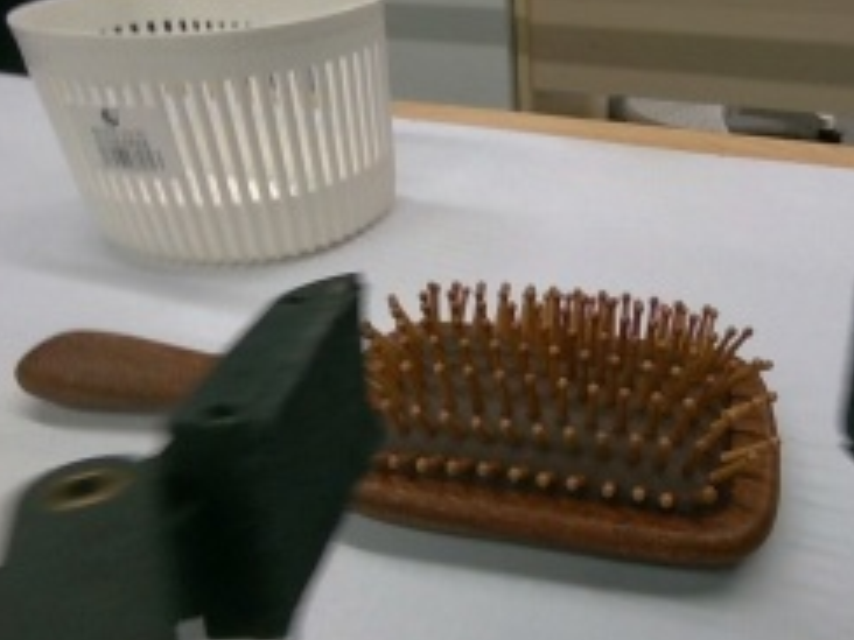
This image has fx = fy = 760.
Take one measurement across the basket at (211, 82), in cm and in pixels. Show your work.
True size ≈ 14.8 cm
Edges: (67, 156), (380, 0)
Size in pixels = √((380 − 67)² + (156 − 0)²) = 350 px
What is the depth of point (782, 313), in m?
0.290
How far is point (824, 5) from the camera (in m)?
1.309
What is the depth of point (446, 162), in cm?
43.4
